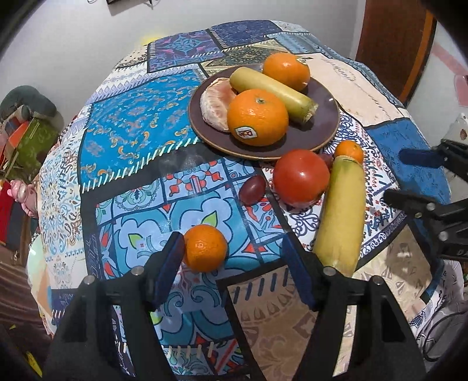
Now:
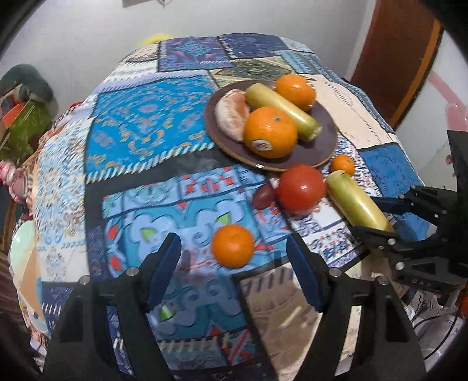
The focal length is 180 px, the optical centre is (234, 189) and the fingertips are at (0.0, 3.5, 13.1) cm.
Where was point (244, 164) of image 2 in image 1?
[231, 156]
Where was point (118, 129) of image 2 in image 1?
[108, 136]
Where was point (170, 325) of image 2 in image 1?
[158, 330]
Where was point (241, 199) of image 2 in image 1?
[228, 195]
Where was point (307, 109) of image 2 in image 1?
[302, 87]
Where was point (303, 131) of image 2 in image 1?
[296, 112]
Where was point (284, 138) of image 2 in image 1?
[270, 122]
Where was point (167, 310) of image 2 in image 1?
[156, 315]
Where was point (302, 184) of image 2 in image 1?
[299, 172]
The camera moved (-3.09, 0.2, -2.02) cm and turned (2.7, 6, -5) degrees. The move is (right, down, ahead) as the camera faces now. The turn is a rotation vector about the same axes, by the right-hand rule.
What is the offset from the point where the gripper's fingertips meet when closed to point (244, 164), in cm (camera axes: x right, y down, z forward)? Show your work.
Match in image 1: (231, 156)
Lens distortion: small
With the camera's turn undone = (231, 156) rotated by (-2.7, -6, 5) degrees = (215, 164)
Disparity in x = 215 - 244 = -29 px
Pixels from centre = 215 - 234 = -19 px
Depth = (focal length × move right - pixels from centre × move ahead) / disparity = (180 × (-3.09) - (-19) × (-2.02)) / (-29) = (-556.2 - 38.38) / (-29) = -594.58 / (-29) = 20.5 cm
Right of the camera = (x - centre x) × depth / focal length = (244 - 234) × 20.5 / 180 = 1.1 cm
Down from the camera = (y - centre y) × depth / focal length = (164 - 189) × 20.5 / 180 = -2.8 cm
Offset = (right, down, depth) - fingertips = (1.1, -2.8, 20.5) - (0.0, 3.5, 13.1) = (1.1, -6.3, 7.4) cm
Would closing now pinch that exact spot? no
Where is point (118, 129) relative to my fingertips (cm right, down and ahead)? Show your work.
Match in image 1: (108, 136)
Lens distortion: too large to triangulate
Depth ≈ 21.1 cm
Right of the camera ≈ -16.8 cm
Down from the camera ≈ -8.5 cm
Offset = (right, down, depth) - fingertips = (-16.8, -8.5, 21.1) - (0.0, 3.5, 13.1) = (-16.8, -12.0, 8.0) cm
Would closing now pinch that exact spot? no
